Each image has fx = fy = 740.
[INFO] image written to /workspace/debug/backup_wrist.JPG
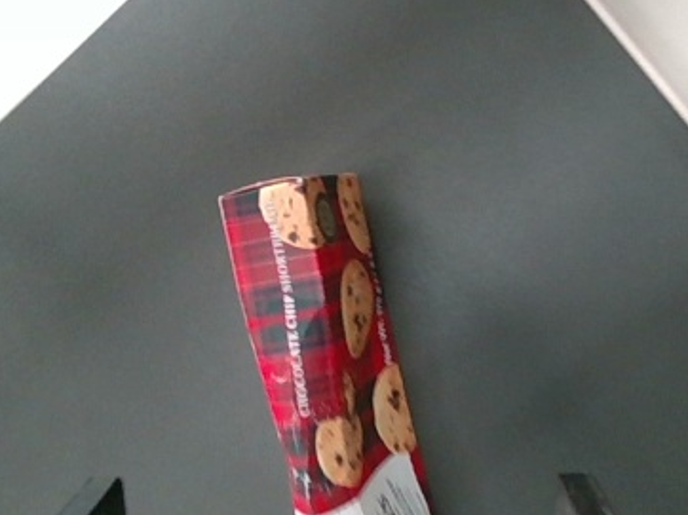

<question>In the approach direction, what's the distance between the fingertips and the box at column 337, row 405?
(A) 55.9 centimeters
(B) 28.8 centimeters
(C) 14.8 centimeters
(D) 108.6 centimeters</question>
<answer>(C) 14.8 centimeters</answer>
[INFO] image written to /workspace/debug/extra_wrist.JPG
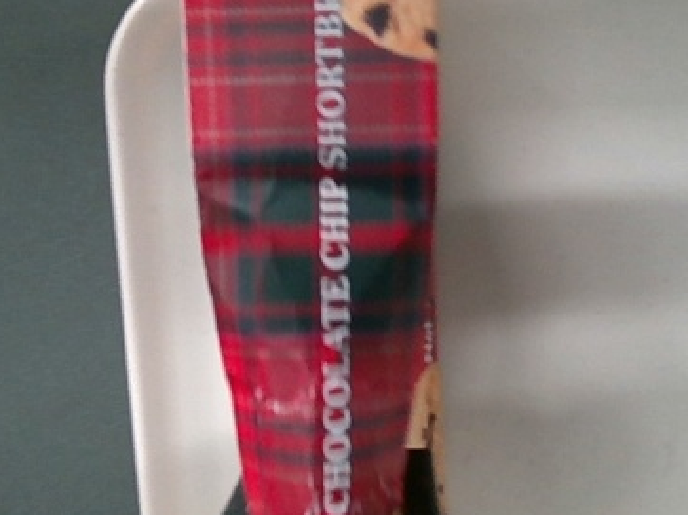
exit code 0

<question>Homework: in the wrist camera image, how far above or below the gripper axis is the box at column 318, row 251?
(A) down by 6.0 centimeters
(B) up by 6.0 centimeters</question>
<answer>(B) up by 6.0 centimeters</answer>
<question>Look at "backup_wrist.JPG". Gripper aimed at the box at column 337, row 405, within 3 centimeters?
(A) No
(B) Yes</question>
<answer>(A) No</answer>
